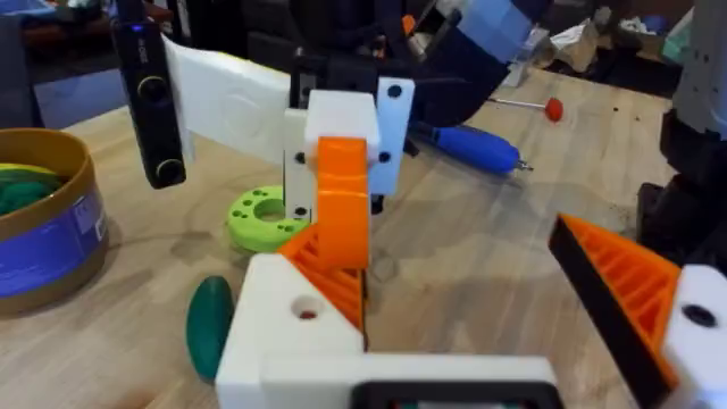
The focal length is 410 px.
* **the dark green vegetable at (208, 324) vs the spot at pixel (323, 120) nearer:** The spot at pixel (323, 120).
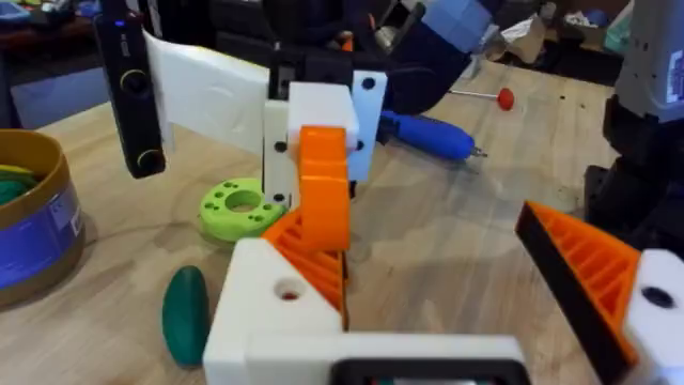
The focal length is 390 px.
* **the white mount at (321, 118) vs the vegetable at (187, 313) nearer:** The white mount.
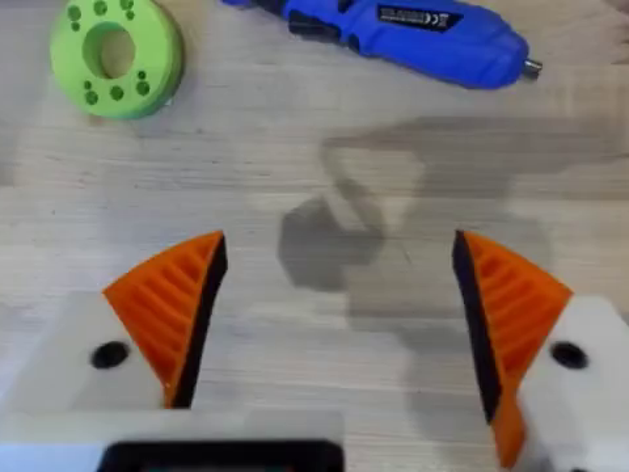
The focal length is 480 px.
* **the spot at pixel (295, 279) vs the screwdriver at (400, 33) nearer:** The screwdriver at (400, 33).
